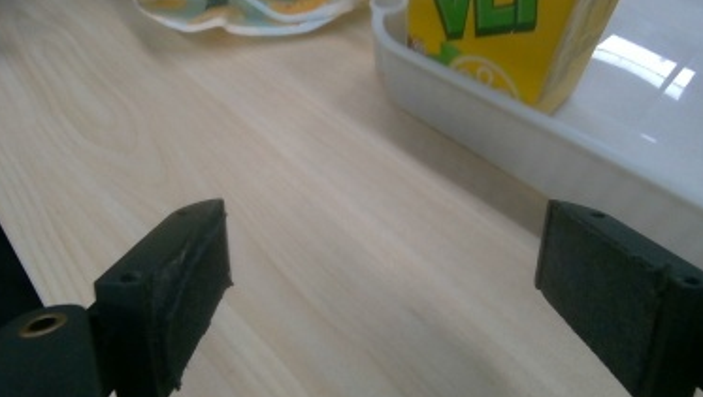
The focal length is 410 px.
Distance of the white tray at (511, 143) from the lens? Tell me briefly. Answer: The white tray at (511, 143) lies at roughly 15.3cm from the camera.
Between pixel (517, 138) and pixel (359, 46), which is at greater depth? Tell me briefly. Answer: Between pixel (359, 46) and pixel (517, 138), the one that lies farther from the camera is pixel (359, 46).
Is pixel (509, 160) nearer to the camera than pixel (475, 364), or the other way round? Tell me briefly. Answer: Between pixel (475, 364) and pixel (509, 160), the one more in the foreground is pixel (475, 364).
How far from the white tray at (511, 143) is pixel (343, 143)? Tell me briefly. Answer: Pixel (343, 143) and the white tray at (511, 143) sit about 7.2cm from each other.
